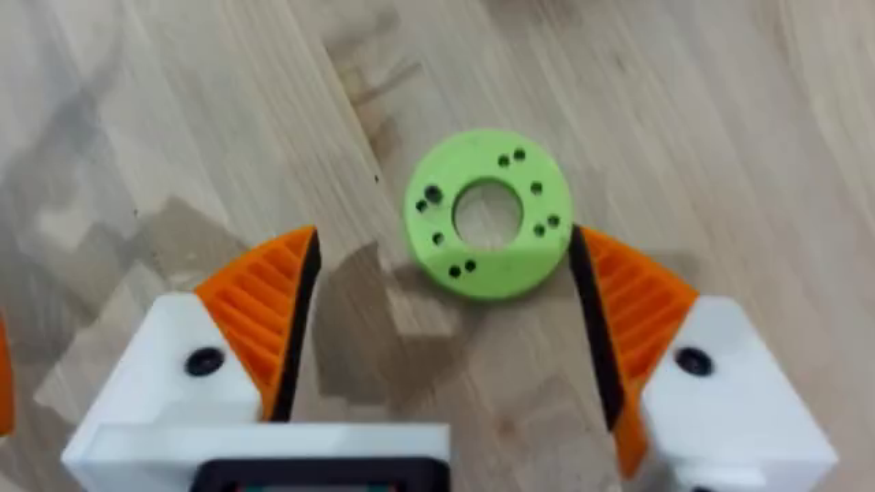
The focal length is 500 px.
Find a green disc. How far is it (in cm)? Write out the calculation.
Pixel: (488, 212)
Edge pixels: (404, 214), (572, 214)
Size in pixels = 572 - 404 = 168 px
Real size ≈ 8.7 cm
Depth = focal length * real size / size in pixels = 500 * 8.7 / 168 = 25.9 cm
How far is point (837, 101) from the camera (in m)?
0.278
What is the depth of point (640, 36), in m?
0.286
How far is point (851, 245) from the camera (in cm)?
27.0
